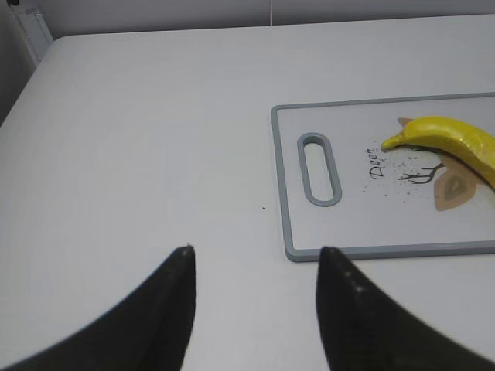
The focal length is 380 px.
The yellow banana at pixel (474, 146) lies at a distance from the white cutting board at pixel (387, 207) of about 12 cm.
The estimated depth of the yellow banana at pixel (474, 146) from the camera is 41 cm.
